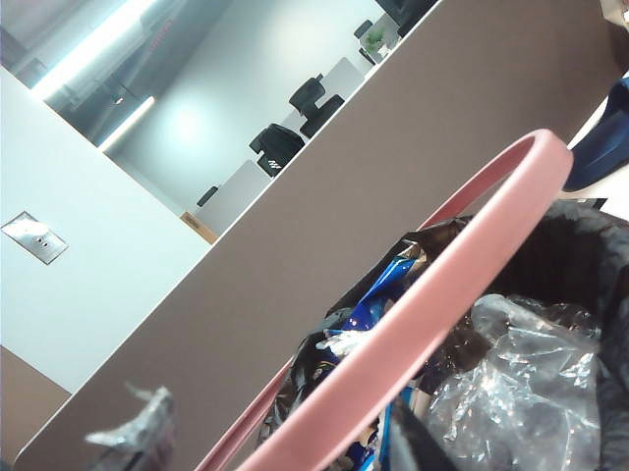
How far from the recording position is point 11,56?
3.657 meters

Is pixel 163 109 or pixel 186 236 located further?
pixel 163 109

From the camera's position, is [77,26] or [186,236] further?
[77,26]

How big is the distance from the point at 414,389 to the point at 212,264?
1.482 ft

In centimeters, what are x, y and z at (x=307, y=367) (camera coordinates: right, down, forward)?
(-0.9, 7.6, 26.0)

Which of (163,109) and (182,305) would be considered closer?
(182,305)

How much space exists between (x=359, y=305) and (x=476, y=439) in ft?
0.331

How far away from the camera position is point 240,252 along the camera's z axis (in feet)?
2.001

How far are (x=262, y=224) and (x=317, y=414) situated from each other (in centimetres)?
52.2

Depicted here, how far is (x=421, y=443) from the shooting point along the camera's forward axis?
0.082m

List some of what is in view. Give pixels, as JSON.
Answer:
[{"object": "ring lid", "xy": [442, 285]}]

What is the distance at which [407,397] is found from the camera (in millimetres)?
189

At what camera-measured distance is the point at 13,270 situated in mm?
1698

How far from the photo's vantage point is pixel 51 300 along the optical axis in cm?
173.6

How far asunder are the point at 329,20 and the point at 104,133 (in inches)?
122.40

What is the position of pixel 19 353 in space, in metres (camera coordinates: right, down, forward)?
(-1.071, 0.414, 1.578)

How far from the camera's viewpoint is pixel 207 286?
600 millimetres

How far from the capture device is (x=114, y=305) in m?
1.880
